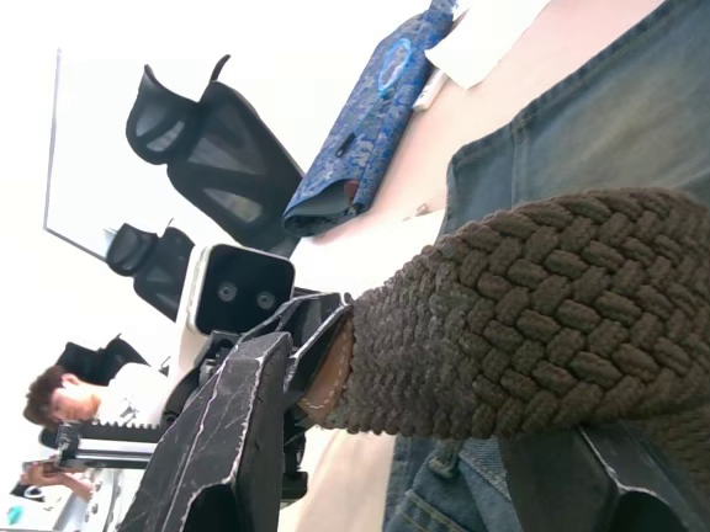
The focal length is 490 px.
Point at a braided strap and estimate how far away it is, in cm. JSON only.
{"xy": [568, 310], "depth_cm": 6.7}
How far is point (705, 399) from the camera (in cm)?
6.7
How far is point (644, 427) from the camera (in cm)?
6.8
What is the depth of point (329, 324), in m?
0.113
